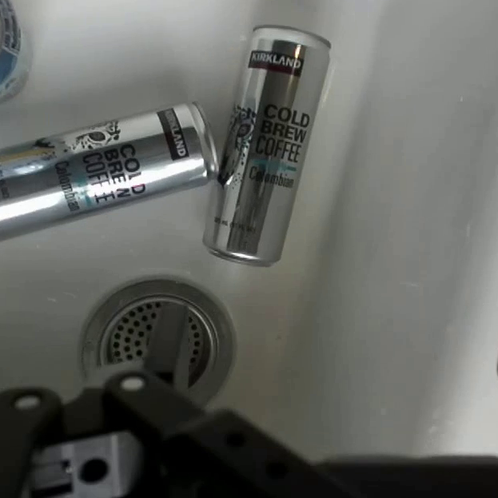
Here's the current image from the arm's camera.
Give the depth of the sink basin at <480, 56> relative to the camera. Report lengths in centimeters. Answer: 32.2 centimeters
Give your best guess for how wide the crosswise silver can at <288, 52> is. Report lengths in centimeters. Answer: 5.5 centimeters
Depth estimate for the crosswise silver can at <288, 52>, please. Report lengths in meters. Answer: 0.381 meters
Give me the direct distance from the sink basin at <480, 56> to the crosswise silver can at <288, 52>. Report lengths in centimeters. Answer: 11.8 centimeters
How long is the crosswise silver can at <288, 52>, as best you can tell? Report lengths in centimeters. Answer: 15.9 centimeters
